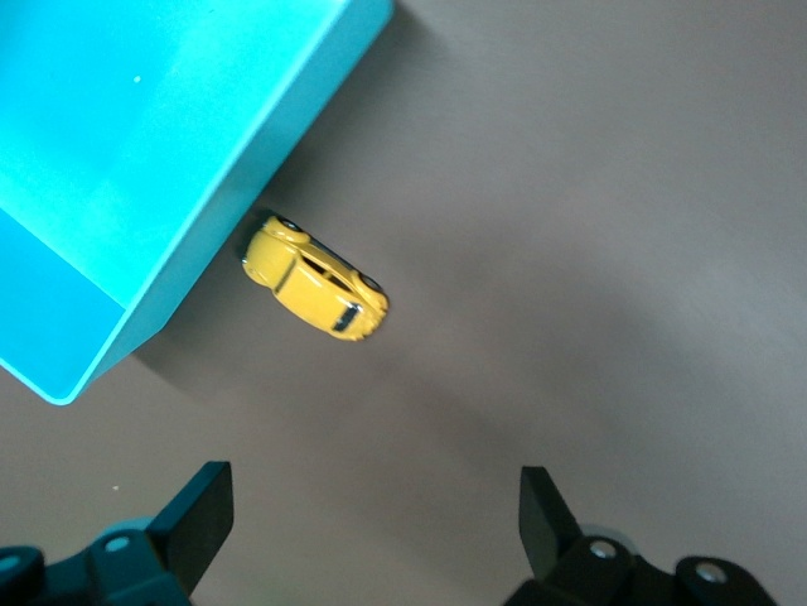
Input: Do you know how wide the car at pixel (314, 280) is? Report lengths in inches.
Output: 1.9
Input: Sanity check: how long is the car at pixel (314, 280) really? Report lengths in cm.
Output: 10.9
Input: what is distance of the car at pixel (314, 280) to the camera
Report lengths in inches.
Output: 12.9
